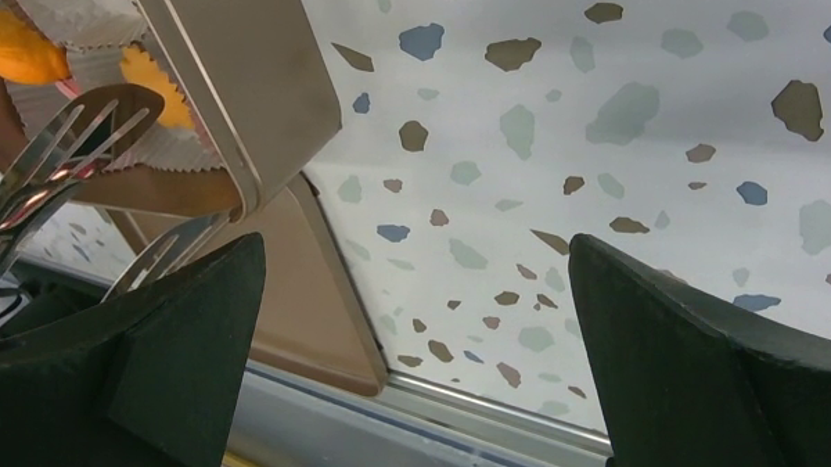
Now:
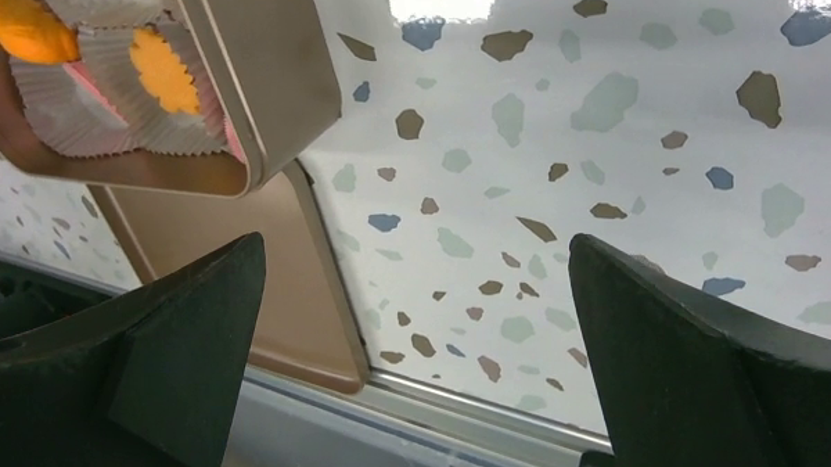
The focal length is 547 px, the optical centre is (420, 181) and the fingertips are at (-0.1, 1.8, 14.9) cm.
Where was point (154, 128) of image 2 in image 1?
[153, 143]
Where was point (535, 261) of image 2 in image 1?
[552, 273]
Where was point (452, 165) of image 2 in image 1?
[460, 177]
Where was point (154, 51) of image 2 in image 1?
[144, 68]
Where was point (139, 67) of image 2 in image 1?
[131, 82]
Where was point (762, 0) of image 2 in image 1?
[802, 2]
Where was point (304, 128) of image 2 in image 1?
[304, 141]
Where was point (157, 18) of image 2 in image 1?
[142, 35]
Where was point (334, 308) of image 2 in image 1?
[347, 314]
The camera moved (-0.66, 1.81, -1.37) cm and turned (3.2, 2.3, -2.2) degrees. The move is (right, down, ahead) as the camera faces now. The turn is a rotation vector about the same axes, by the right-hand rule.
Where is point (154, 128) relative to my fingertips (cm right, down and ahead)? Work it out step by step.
In image 1: (153, 143)
Lens distortion: small
Corrected for the turn = (153, 143) rotated by (-3.2, -2.3, 2.2) degrees = (127, 162)
Parallax in y = 162 − 128 = 34 px
Pixels from centre = 162 − 181 = -19 px
Depth = (focal length × move down − pixels from centre × move ahead) / parallax = (547 × 1.81 − (-19) × (-1.37)) / 34 = (990.07 − 26.03) / 34 = 964.04 / 34 = 28.4 cm
Right of the camera ≈ -14.0 cm
Down from the camera ≈ -2.8 cm
From the fingertips = (right, down, depth) − fingertips = (-14.0, -2.8, 28.4) − (-0.1, 1.8, 14.9) = (-13.9, -4.6, 13.5) cm
Would closing now pinch that exact spot? no
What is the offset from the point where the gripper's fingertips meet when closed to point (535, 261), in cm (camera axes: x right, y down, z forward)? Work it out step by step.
In image 1: (552, 273)
Lens distortion: small
Corrected for the turn = (552, 273) rotated by (-3.2, -2.3, 2.2) degrees = (526, 308)
Parallax in y = 308 − 261 = 47 px
Pixels from centre = 308 − 181 = 127 px
Depth = (focal length × move down − pixels from centre × move ahead) / parallax = (547 × 1.81 − 127 × (-1.37)) / 47 = (990.07 − (-173.99)) / 47 = 1164.06 / 47 = 24.8 cm
Right of the camera = (x − centre x) × depth / focal length = (535 − 420) × 24.8 / 547 = 5.2 cm
Down from the camera = (y − centre y) × depth / focal length = (261 − 181) × 24.8 / 547 = 3.6 cm
From the fingertips = (right, down, depth) − fingertips = (5.2, 3.6, 24.8) − (-0.1, 1.8, 14.9) = (5.3, 1.8, 9.9) cm
Would closing now pinch that exact spot? no
